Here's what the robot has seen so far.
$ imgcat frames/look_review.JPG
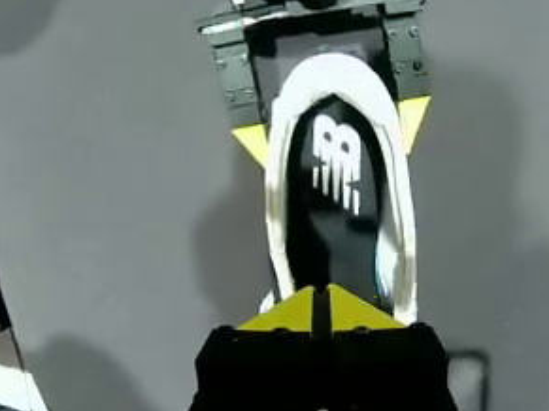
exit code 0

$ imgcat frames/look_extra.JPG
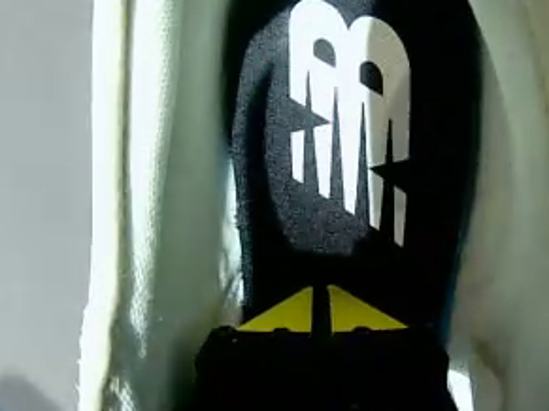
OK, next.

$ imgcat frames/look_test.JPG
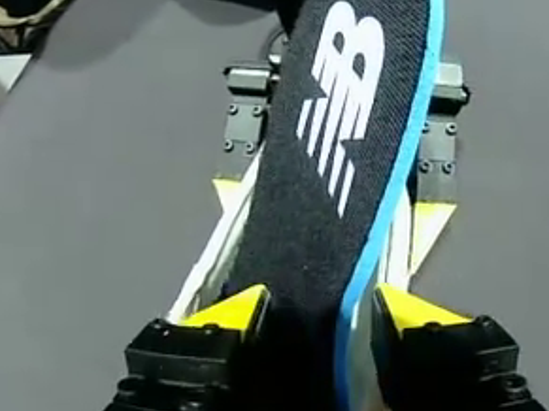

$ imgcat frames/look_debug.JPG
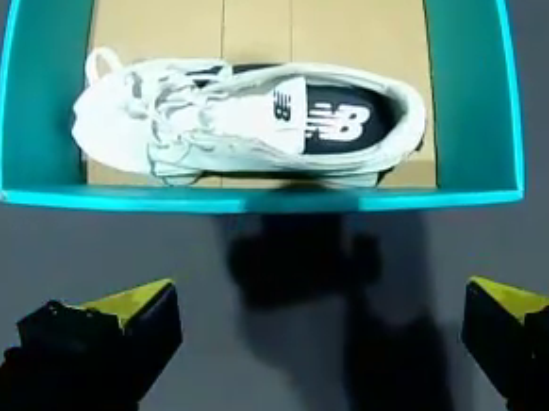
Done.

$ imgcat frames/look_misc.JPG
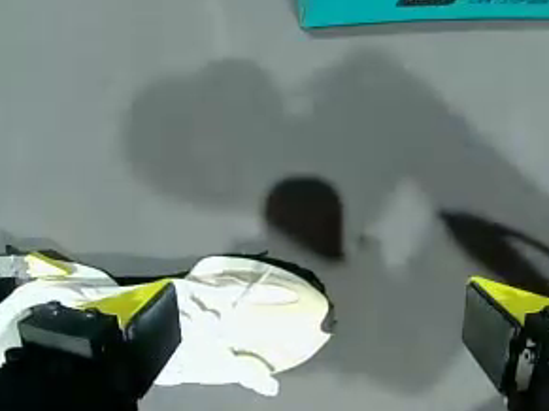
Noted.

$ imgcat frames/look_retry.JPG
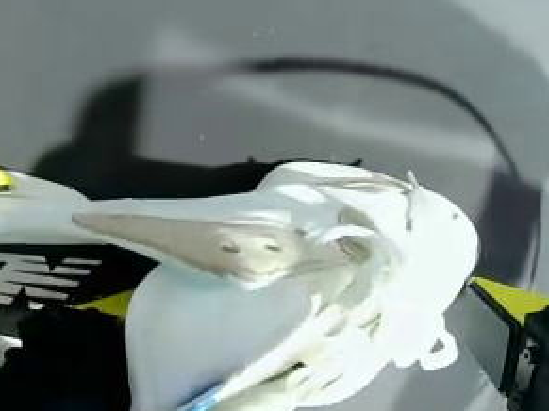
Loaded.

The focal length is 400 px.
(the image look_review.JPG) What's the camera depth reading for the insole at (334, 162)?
It's roughly 0.243 m from the lens.
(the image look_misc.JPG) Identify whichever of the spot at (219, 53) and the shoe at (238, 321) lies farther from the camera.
I'd go with the spot at (219, 53).
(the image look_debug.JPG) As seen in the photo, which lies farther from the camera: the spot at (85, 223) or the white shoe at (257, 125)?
The spot at (85, 223) is more distant.
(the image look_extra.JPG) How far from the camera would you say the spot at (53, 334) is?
The depth is 0.209 m.
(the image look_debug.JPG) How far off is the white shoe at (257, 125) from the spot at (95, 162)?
Around 0.193 m, point to point.
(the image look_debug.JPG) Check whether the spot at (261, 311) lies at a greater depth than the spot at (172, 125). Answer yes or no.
yes
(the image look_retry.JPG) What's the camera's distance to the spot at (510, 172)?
0.302 m or so.
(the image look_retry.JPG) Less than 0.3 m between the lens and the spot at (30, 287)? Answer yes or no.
yes
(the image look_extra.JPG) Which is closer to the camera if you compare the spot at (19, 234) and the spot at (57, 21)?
The spot at (57, 21) is in front.
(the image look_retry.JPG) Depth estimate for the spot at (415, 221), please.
The camera is 0.169 m from the spot at (415, 221).
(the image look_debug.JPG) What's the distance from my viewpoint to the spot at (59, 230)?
Roughly 0.374 m from the viewpoint.
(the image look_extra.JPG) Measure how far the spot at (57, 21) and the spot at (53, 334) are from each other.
Somewhere around 0.177 m.
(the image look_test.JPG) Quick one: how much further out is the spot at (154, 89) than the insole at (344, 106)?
It's 0.208 m deeper.
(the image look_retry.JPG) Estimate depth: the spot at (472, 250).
Roughly 0.203 m.
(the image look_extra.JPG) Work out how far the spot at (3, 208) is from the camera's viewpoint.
0.210 m, roughly.
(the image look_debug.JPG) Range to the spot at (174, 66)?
Maybe 0.306 m.
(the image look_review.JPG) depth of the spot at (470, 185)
The spot at (470, 185) sits about 0.272 m away.
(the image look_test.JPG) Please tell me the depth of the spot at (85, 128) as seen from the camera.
Looks like 0.307 m.
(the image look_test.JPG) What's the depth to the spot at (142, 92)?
0.313 m from the camera.
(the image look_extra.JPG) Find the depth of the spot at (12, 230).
0.209 m.
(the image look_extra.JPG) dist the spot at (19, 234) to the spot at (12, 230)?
The distance is about 0.009 m.
